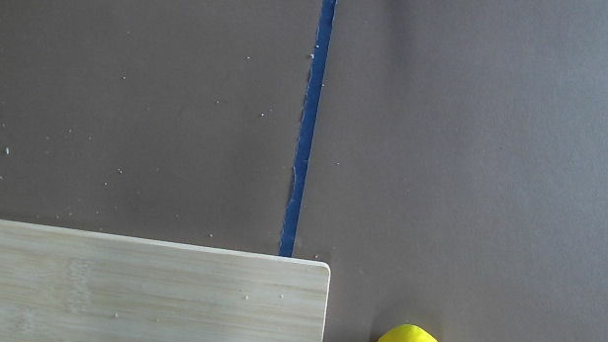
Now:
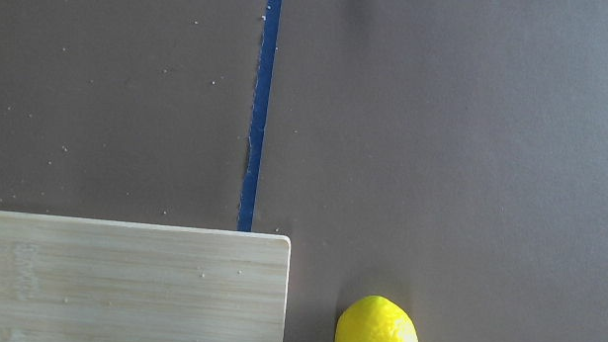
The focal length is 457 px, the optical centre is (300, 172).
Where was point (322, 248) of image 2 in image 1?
[359, 276]
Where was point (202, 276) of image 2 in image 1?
[245, 298]
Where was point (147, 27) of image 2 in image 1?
[203, 60]
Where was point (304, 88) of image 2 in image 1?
[347, 123]
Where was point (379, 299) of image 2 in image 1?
[414, 329]
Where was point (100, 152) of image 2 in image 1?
[153, 176]
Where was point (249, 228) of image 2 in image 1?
[290, 254]
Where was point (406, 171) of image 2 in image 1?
[442, 205]
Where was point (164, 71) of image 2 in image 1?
[217, 102]
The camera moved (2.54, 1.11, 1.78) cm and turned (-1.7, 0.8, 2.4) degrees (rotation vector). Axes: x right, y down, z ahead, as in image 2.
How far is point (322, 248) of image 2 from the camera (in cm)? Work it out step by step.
Match in image 1: (359, 276)
Lens distortion: small
Without the rotation = (359, 276) rotated by (1.7, -0.8, -2.4) degrees = (356, 259)
Disparity in x = 356 - 322 = 34 px
Pixels from centre = 356 - 300 = 56 px
Depth = (focal length · move right - pixels from centre · move ahead) / disparity = (457 · 2.54 - 56 · 1.78) / 34 = (1160.78 - 99.68) / 34 = 1061.1 / 34 = 31.2 cm
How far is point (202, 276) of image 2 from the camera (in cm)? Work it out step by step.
Match in image 1: (245, 298)
Lens distortion: small
Without the rotation = (245, 298) rotated by (1.7, -0.8, -2.4) degrees = (244, 286)
Disparity in x = 244 - 202 = 42 px
Pixels from centre = 244 - 300 = -56 px
Depth = (focal length · move right - pixels from centre · move ahead) / disparity = (457 · 2.54 - (-56) · 1.78) / 42 = (1160.78 - (-99.68)) / 42 = 1260.46 / 42 = 30.0 cm
